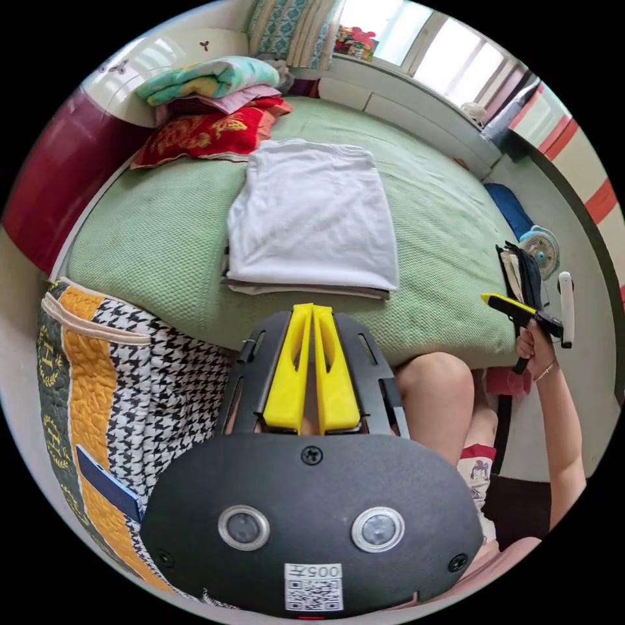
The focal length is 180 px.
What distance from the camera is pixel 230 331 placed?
26.2 centimetres

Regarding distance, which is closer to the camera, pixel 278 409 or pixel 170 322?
pixel 278 409

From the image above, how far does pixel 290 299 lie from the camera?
0.862 ft

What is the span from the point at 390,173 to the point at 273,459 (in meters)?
0.64

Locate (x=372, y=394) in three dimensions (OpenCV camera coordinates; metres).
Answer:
(0.024, 0.033, 0.070)

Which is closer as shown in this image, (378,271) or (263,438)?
(263,438)

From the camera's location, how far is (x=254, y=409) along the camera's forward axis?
0.208 feet

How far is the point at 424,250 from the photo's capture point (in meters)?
0.35

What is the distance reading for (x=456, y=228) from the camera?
41.4 cm

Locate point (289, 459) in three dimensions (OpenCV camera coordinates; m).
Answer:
(-0.008, 0.043, 0.045)

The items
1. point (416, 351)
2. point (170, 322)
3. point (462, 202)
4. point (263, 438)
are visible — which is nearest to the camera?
point (263, 438)

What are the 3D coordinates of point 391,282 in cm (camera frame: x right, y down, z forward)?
(12.8, -5.6, 28.7)

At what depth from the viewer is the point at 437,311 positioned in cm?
31.7

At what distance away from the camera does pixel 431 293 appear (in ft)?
1.06

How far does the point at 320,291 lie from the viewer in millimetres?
268

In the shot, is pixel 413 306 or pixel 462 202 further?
pixel 462 202

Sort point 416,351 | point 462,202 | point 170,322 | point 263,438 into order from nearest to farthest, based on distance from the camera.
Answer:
point 263,438 → point 170,322 → point 416,351 → point 462,202

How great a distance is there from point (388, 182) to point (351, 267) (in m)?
0.36

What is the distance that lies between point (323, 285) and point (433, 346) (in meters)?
0.24

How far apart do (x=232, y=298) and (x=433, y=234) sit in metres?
0.48

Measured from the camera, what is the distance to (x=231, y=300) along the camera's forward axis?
0.812 ft

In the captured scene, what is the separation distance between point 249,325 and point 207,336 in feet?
0.25

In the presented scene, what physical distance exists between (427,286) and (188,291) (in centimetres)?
42.4
